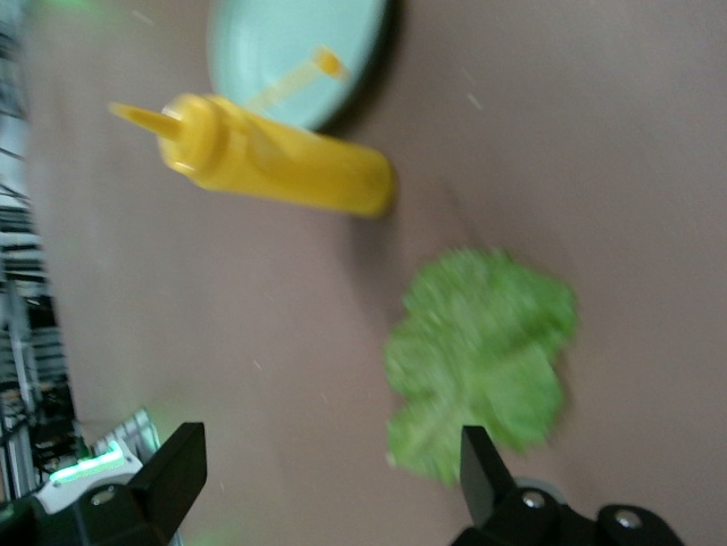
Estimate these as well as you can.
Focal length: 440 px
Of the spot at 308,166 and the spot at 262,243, the spot at 308,166 is higher.
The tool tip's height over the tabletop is 138 mm.
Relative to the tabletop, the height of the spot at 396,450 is 18 mm.
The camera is 258 mm above the tabletop.
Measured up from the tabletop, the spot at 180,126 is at 150 mm.
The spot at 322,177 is 73 mm above the tabletop.
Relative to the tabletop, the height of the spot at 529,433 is 17 mm.
